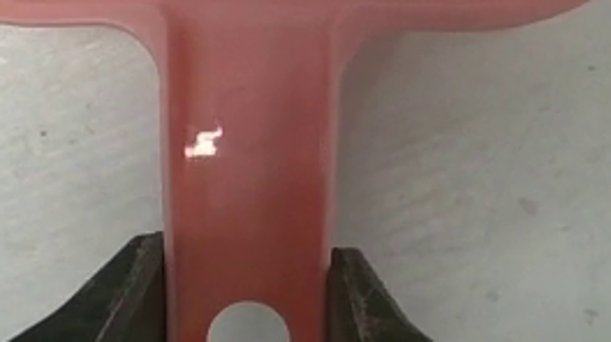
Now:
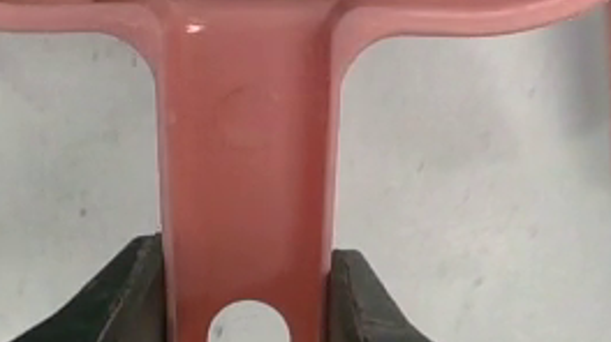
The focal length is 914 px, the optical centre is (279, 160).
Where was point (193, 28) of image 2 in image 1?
moved
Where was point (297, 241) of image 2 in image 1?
moved
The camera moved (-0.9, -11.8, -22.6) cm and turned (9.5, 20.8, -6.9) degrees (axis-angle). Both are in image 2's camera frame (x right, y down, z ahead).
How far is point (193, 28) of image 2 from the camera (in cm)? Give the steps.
Same point in image 1: it moved, so can't triangulate
Depth by eye ≈ 12.5 cm
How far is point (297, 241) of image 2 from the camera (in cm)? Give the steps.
Same point in image 1: it moved, so can't triangulate
Depth by eye ≈ 13.3 cm
